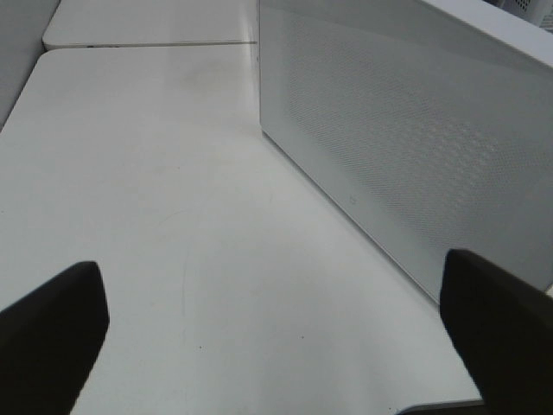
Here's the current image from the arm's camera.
what depth is pixel [150, 29] at
Tell me briefly.
Answer: Roughly 29 inches.
Give the depth of pixel [500, 384] relative to the camera. Tell me briefly.
Answer: Pixel [500, 384] sits about 4 inches away.
Can you tell how far pixel [421, 275] is from the camera? Tell me briefly.
Answer: Looks like 16 inches.
What distance is pixel [259, 375] from the camera at? Tell me briefly.
Answer: Close to 14 inches.
More than 22 inches between the camera and pixel [448, 67]?
Answer: no
Camera distance of pixel [22, 213]? Tell me briefly.
Answer: It's about 19 inches away.
